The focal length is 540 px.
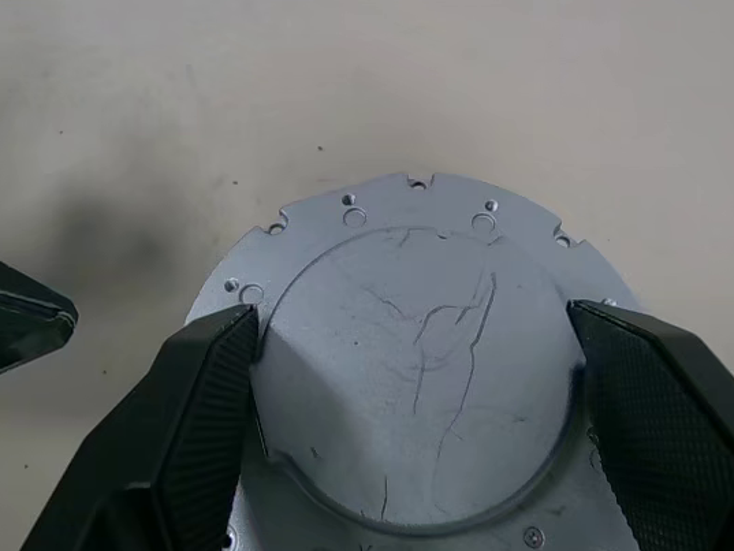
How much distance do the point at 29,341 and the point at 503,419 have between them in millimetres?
87

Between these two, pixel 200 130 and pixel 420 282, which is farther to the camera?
pixel 200 130

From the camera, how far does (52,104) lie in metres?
0.200

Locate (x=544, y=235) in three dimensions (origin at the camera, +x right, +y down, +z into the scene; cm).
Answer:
(3.5, -0.8, 10.7)

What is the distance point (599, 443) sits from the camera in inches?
3.49

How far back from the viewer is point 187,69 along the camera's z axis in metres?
0.208

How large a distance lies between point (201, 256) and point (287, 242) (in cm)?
6.9

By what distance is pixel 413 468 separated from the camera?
8.7 cm

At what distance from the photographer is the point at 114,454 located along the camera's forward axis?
0.059 metres

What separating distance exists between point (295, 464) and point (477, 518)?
3.0cm

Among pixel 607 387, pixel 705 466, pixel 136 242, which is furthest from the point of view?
pixel 136 242

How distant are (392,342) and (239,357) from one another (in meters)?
0.026

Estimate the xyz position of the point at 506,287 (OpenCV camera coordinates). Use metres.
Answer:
(0.025, 0.002, 0.100)

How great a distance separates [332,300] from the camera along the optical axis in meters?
0.099

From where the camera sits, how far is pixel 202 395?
0.069 m

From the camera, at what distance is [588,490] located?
87 millimetres

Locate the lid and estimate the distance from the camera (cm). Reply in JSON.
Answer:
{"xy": [418, 369], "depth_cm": 9.2}
